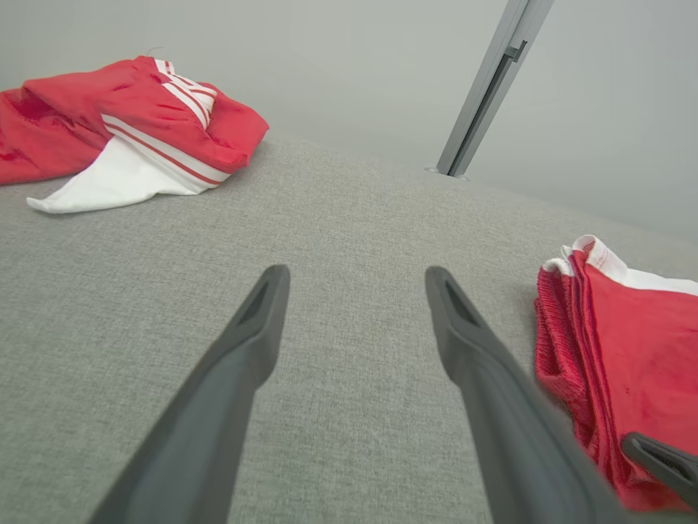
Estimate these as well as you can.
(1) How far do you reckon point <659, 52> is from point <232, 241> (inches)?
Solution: 29.3 inches
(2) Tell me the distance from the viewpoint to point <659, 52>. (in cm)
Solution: 53.4 centimeters
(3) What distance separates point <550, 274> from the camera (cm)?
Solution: 24.1 centimeters
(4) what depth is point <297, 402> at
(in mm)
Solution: 186 millimeters
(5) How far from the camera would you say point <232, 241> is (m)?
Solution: 0.256 meters
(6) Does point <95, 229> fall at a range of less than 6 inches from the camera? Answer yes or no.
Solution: No
